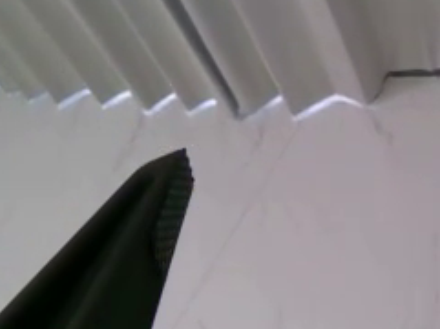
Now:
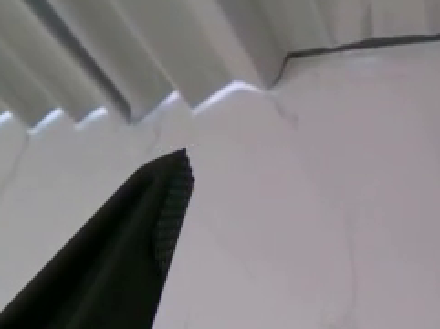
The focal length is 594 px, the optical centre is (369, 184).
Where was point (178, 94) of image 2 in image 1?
[282, 97]
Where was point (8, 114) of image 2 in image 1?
[128, 93]
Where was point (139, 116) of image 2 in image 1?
[246, 112]
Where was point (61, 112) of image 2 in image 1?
[175, 98]
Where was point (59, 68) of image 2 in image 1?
[179, 61]
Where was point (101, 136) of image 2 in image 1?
[209, 126]
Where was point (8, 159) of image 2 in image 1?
[123, 137]
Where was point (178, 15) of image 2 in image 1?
[294, 28]
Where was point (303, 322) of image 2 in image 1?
out of view
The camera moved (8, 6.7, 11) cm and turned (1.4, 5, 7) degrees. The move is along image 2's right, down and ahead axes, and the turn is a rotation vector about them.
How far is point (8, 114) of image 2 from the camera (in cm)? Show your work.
Match in image 1: (128, 93)
Lens distortion: too large to triangulate
Depth: about 169.5 cm
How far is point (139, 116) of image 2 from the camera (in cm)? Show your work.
Match in image 1: (246, 112)
Lens distortion: small
Without the rotation = (246, 112) rotated by (-1.4, -5, -7) degrees = (184, 144)
Shift in x = 184 - 139 = 45 px
Pixels from centre = 184 - 369 = -185 px
Depth = (focal length * move right - pixels from centre * move ahead) / shift = (594 * 8 - (-185) * 11) / 45 = (4752 - (-2035)) / 45 = 6787 / 45 = 150.8 cm
